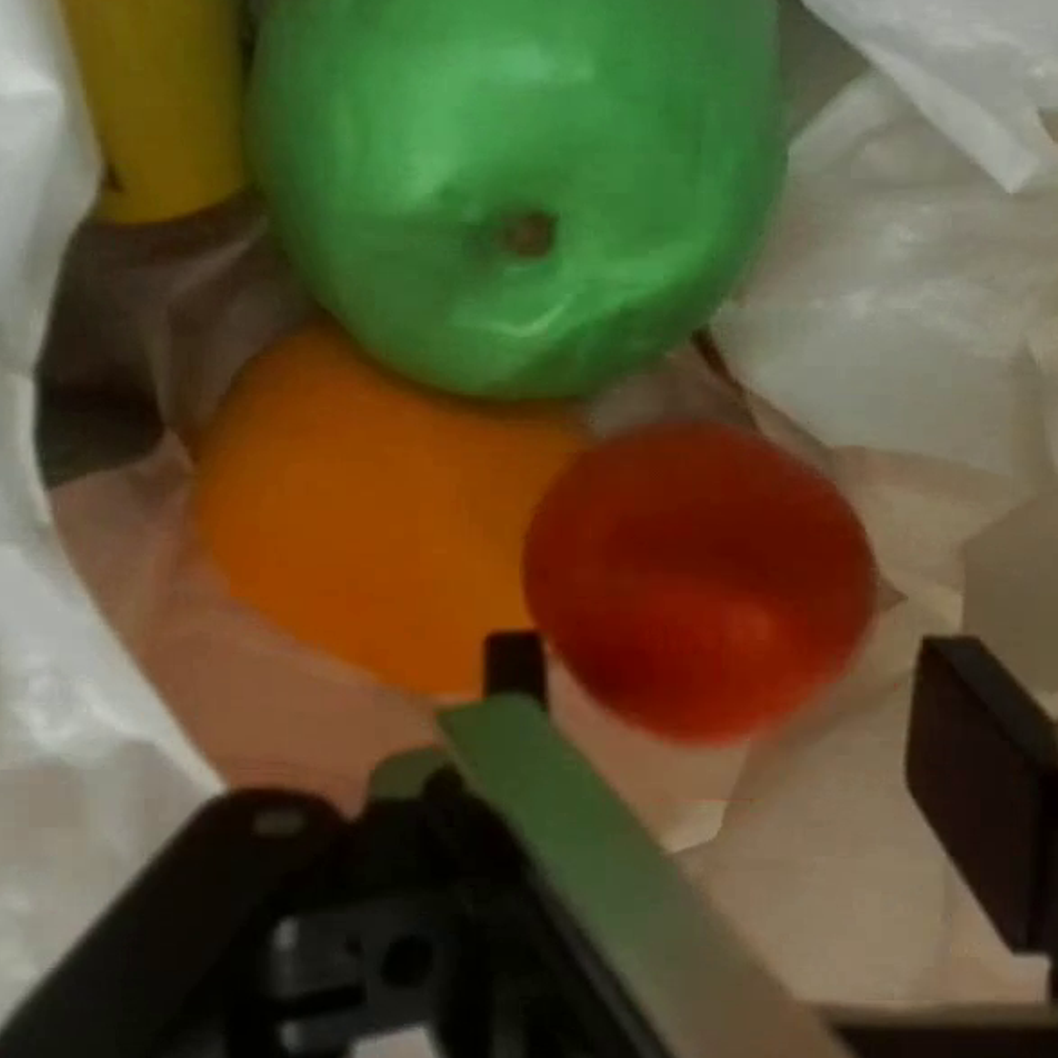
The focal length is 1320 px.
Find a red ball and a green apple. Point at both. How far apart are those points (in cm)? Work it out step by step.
Red ball: at (694, 554), depth ≈ 16.3 cm
Green apple: at (518, 143), depth ≈ 16.7 cm
Difference across the image ≈ 5.6 cm
Depth difference = 16.7 − 16.3 = 0.4 cm
Total distance = √(difference across the image² + depth difference²) = √(5.6² + 0.4²) = 5.6 cm
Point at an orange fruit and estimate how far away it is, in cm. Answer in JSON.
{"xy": [373, 476], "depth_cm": 21.3}
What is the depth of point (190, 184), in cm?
20.6
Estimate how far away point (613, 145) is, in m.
0.17
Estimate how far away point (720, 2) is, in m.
0.17
